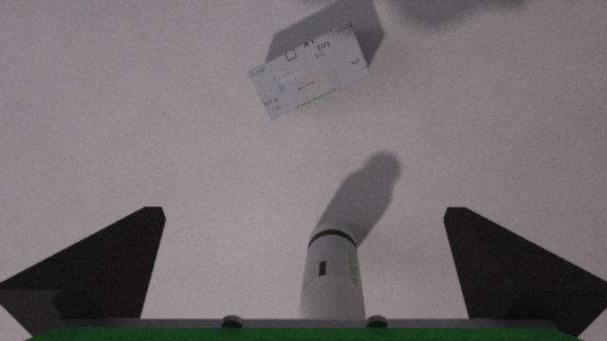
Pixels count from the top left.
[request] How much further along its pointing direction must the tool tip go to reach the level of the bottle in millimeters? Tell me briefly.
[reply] Looks like 53 millimeters.
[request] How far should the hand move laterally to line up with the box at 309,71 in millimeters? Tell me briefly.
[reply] Probably 4 millimeters right.
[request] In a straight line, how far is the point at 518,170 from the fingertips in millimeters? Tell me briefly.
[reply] Approximately 251 millimeters.
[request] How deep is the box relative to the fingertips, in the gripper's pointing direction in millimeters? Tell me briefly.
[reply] 139 millimeters.
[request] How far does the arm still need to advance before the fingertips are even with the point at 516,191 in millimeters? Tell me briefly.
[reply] It's 136 millimeters.
